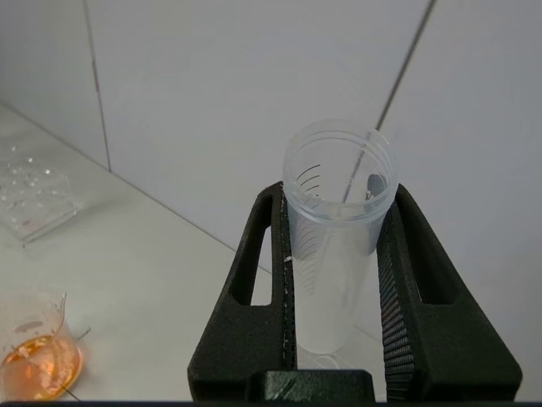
Between the spot at pixel (143, 76) and the spot at pixel (75, 81), the nearer to the camera turns out to be the spot at pixel (143, 76).
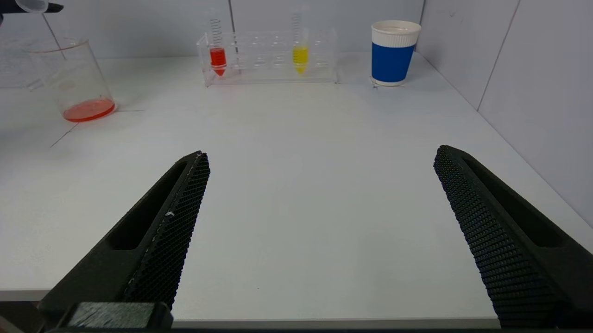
Between the spot at pixel (61, 105) and the spot at pixel (558, 263), the nearer to the camera turns out to be the spot at pixel (558, 263).
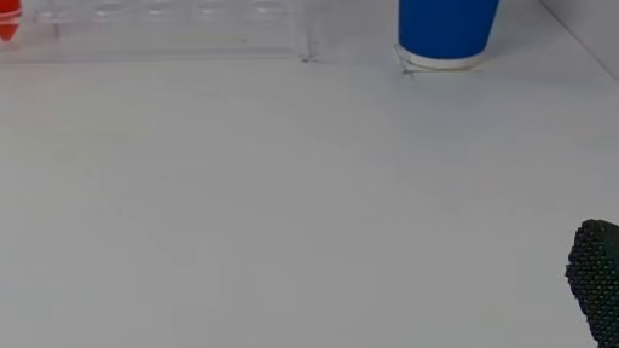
Between the spot at pixel (590, 183) and the spot at pixel (47, 18), the nearer to the camera turns out to be the spot at pixel (590, 183).
